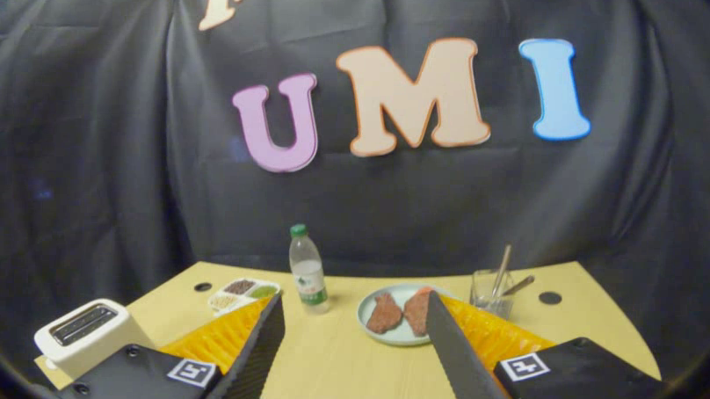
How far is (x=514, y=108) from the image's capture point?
1.956ft

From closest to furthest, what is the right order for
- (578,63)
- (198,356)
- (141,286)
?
(198,356) → (578,63) → (141,286)

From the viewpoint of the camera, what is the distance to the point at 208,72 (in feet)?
2.618

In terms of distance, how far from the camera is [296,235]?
1.754 feet

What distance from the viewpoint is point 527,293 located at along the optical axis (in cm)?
52.6

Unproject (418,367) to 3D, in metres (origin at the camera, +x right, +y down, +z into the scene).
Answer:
(0.101, 0.314, 0.383)

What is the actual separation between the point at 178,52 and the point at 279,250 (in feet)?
3.062

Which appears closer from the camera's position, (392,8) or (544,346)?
(544,346)

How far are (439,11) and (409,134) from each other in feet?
1.316

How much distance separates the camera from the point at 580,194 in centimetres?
59.0

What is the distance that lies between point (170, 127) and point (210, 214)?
15.72 inches

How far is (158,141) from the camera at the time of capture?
850 millimetres

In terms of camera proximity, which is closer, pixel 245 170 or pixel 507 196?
pixel 507 196

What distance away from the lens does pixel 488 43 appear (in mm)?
567

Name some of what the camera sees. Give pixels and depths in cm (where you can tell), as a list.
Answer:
- divided tray (242, 291): 63.1 cm
- pale green plate (382, 331): 47.7 cm
- clear glass (485, 288)
- white toaster (83, 336)
- yellow desk (351, 380): 37.0 cm
- clear plastic water bottle (307, 270)

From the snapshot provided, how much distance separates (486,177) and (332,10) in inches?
26.49

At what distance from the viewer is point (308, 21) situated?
668mm

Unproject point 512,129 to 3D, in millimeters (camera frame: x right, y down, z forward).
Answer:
(386, -193, 611)
